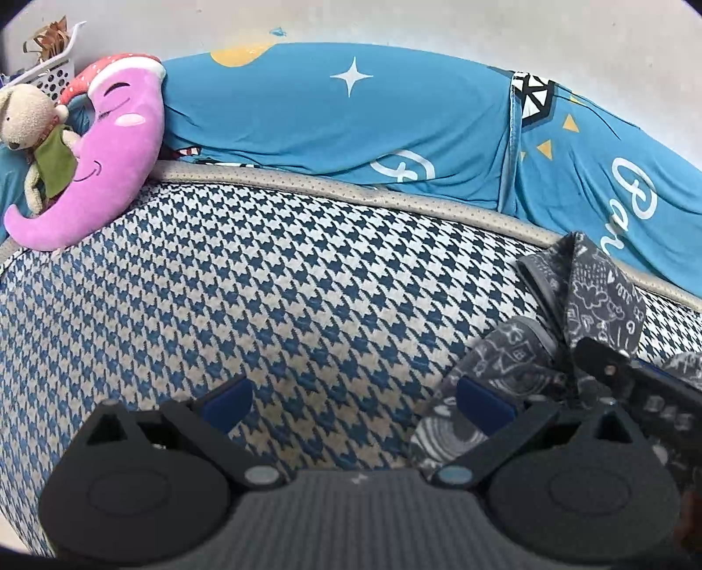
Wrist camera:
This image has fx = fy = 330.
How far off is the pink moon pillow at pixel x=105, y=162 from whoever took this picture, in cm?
27.3
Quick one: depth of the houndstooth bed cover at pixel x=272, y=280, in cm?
28.3
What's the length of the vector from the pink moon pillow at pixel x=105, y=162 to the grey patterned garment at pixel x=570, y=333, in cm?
49.9
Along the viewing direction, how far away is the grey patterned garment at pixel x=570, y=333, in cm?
20.4
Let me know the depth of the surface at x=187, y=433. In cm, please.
6.9
